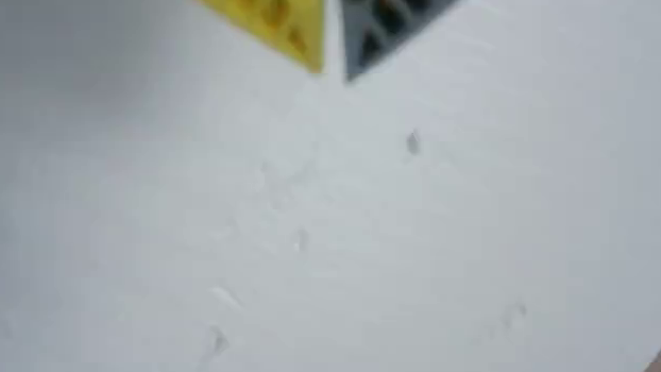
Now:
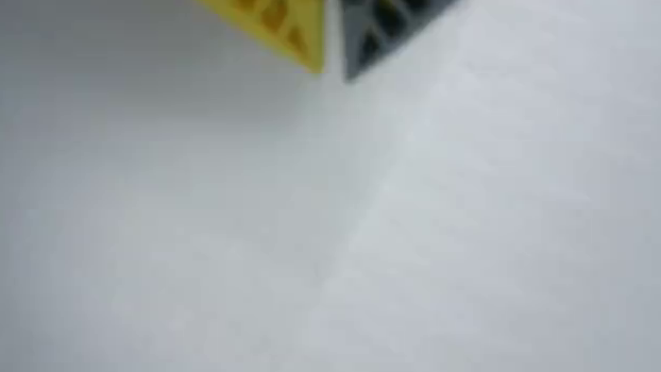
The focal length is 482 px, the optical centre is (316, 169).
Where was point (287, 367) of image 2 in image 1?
out of view
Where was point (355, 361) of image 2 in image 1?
out of view
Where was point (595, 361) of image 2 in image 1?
out of view
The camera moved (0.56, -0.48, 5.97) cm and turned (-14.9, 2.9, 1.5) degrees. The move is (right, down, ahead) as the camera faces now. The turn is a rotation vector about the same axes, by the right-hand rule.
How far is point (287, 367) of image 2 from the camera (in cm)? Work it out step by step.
Match in image 1: out of view, so can't triangulate
Depth by eye ≈ 14.8 cm
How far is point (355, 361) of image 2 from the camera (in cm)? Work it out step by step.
Match in image 1: out of view, so can't triangulate
Depth by eye ≈ 14.6 cm
